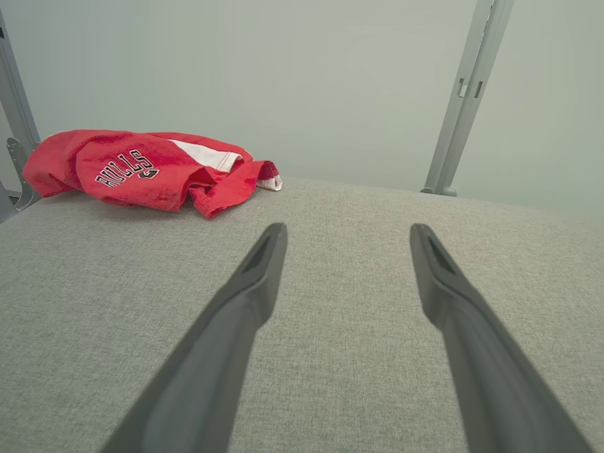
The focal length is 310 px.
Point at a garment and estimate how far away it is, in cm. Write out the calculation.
Position in the image: (136, 168)
Edges: (32, 154), (281, 187)
Apparent size = √((281 - 32)² + (187 - 154)²) = 251 px
Actual size ≈ 26.5 cm
Distance from the camera = focal length · actual size / apparent size = 310 · 26.5 / 251 = 32.7 cm
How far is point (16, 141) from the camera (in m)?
0.632
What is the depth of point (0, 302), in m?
0.196
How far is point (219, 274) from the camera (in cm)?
24.0
